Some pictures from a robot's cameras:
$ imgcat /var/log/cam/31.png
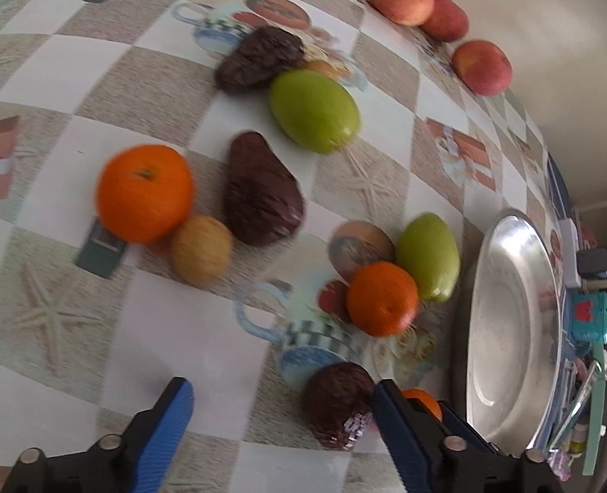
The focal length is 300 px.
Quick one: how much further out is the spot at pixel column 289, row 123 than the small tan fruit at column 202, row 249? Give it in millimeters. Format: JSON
{"answer_mm": 37}

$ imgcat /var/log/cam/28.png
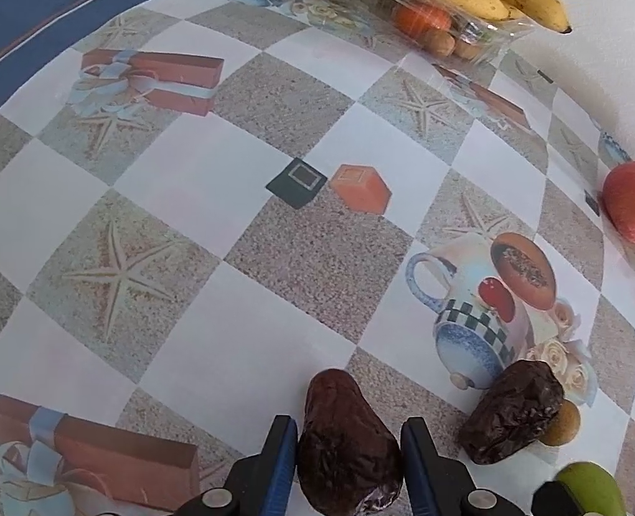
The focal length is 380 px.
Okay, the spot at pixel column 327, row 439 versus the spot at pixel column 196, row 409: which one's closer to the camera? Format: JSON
{"answer": "spot at pixel column 327, row 439"}

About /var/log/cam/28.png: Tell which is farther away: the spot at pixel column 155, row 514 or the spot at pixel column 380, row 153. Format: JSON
{"answer": "spot at pixel column 380, row 153"}

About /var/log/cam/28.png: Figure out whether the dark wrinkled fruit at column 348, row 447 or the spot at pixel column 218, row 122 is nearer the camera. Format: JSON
{"answer": "dark wrinkled fruit at column 348, row 447"}

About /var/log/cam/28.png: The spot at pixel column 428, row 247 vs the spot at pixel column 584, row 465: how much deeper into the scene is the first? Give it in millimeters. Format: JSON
{"answer_mm": 68}

